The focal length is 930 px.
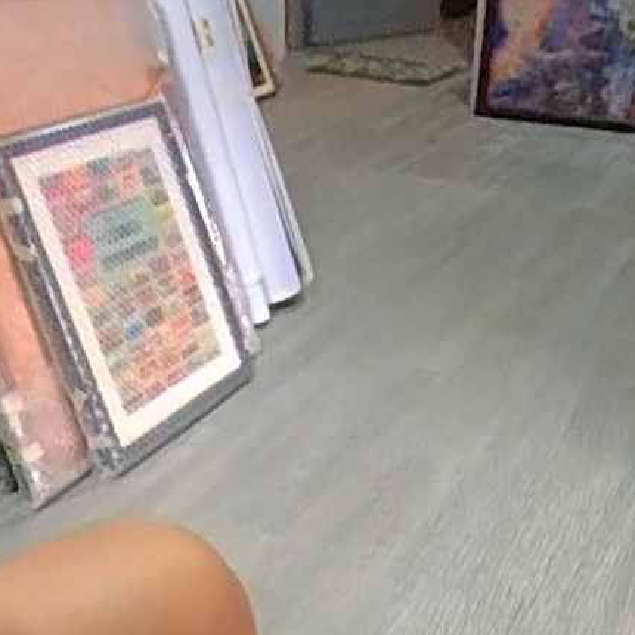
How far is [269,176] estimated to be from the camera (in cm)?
166.4

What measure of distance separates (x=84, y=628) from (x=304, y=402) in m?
1.049

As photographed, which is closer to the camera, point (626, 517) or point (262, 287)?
point (626, 517)

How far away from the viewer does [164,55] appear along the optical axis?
1432mm

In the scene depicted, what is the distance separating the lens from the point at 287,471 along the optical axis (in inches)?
49.91

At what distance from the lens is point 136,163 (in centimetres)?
131.8

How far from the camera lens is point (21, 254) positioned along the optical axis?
3.796 feet

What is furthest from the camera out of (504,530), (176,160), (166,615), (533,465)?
(176,160)

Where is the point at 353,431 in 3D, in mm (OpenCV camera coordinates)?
(53, 169, 1372)

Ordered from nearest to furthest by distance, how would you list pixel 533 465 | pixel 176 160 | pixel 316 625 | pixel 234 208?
pixel 316 625
pixel 533 465
pixel 176 160
pixel 234 208

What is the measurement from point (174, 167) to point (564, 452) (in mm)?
697

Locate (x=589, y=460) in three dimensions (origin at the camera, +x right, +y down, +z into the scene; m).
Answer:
(0.373, 0.195, 1.265)

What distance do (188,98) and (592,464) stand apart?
85.1cm

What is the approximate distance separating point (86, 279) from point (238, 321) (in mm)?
329

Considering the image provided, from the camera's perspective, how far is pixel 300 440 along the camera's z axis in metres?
1.347

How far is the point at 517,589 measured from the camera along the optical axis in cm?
103.1

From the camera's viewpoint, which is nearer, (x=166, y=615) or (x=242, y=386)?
(x=166, y=615)

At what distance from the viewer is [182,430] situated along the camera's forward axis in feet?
4.281

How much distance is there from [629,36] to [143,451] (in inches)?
84.15

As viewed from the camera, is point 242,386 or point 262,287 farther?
point 262,287

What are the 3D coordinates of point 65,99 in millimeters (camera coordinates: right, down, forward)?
(-334, -289, 1235)

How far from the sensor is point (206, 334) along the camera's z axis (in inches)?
53.43

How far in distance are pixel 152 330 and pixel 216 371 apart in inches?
4.55
